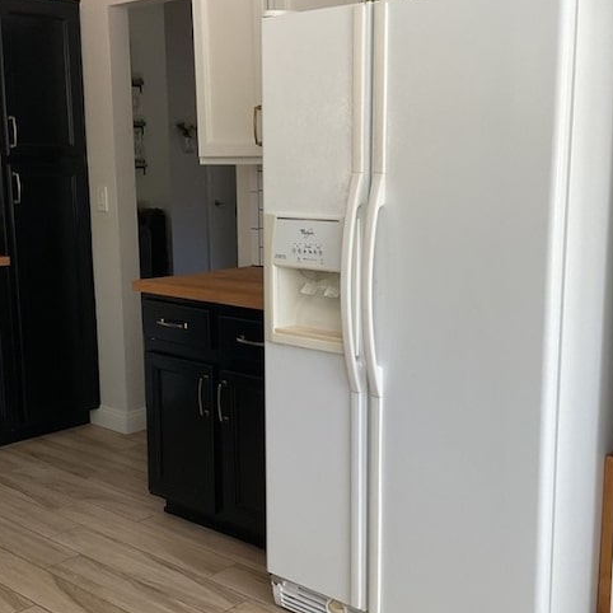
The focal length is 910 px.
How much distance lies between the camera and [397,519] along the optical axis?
2.36 meters

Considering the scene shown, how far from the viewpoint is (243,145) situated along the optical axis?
3381 millimetres

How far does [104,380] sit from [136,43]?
2465mm

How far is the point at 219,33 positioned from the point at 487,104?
162cm

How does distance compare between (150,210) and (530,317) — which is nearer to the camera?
(530,317)

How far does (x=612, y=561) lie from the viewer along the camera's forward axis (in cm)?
228

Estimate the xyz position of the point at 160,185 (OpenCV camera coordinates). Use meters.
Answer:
(-1.00, -0.83, 6.23)

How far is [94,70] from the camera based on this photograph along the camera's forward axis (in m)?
4.38

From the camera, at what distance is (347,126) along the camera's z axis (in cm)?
230

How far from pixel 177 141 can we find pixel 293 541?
4122 millimetres

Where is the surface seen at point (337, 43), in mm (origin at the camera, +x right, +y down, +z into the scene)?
(79, -664, 2300)

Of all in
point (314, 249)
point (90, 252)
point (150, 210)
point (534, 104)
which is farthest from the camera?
point (150, 210)

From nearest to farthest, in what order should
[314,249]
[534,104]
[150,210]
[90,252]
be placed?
[534,104] < [314,249] < [90,252] < [150,210]

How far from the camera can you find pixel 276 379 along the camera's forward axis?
259 cm

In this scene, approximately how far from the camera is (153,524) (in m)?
3.41

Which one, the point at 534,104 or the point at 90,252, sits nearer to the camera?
the point at 534,104

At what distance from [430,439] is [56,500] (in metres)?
1.99

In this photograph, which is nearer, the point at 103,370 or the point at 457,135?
the point at 457,135

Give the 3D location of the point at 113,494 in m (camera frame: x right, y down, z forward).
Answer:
(-0.79, 0.77, 3.73)

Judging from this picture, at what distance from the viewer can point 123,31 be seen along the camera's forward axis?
433 centimetres

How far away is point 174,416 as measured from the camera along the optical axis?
3348 mm

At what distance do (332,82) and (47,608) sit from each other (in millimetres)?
1799

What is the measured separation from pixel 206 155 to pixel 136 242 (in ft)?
3.71
